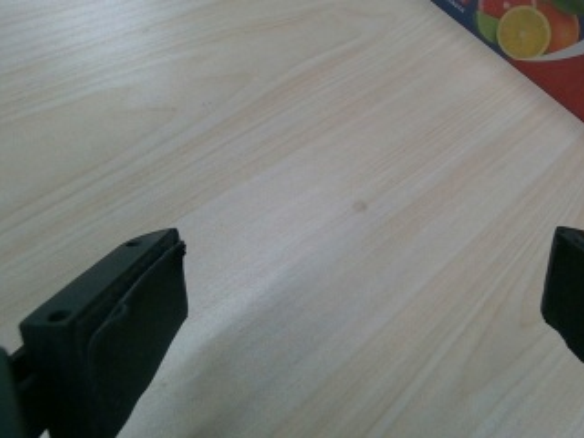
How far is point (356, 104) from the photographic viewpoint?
198mm

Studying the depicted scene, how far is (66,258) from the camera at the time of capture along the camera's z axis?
0.15 metres

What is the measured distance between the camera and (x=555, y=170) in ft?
0.64

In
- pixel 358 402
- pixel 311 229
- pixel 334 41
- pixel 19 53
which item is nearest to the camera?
pixel 358 402

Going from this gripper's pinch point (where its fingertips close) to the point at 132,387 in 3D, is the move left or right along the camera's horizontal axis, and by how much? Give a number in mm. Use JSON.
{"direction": "left", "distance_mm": 48}

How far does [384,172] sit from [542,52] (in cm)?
12.8

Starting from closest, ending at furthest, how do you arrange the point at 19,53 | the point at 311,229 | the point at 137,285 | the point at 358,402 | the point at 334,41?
the point at 137,285, the point at 358,402, the point at 311,229, the point at 19,53, the point at 334,41

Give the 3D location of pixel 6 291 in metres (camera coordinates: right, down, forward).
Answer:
(-0.096, 0.024, 0.141)

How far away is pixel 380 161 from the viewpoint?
0.18 metres

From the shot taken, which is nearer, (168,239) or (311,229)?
(168,239)

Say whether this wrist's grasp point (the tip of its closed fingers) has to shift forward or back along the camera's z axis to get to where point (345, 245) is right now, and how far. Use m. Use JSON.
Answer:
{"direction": "forward", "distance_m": 0.050}

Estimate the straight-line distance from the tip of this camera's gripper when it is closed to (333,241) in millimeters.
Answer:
50

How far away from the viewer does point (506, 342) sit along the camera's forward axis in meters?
0.15

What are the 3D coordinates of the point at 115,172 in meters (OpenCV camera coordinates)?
(-0.070, -0.019, 0.166)

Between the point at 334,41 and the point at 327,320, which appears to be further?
the point at 334,41

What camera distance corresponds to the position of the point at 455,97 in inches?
8.21

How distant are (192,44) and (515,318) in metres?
0.20

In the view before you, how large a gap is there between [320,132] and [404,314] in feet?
0.30

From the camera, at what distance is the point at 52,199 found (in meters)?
0.16

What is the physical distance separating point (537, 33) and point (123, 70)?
219 millimetres

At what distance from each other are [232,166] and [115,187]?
0.05 m

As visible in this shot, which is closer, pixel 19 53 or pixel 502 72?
pixel 19 53

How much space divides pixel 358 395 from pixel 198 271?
73 millimetres

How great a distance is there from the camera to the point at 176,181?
167mm

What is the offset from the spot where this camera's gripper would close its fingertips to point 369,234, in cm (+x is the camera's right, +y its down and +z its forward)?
(1.4, -0.1, 5.3)

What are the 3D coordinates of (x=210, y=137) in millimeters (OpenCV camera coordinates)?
(-35, -36, 178)

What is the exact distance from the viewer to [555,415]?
0.14 metres
